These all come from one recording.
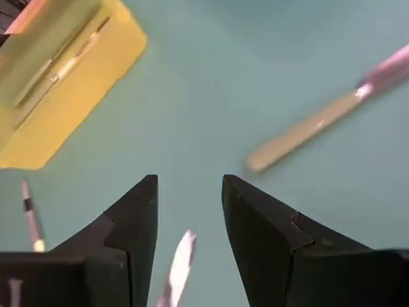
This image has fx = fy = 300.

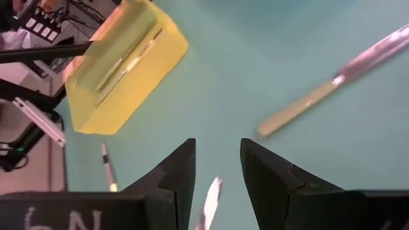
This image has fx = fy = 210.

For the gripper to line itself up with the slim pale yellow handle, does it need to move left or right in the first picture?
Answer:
right
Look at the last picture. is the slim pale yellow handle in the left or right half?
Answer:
right
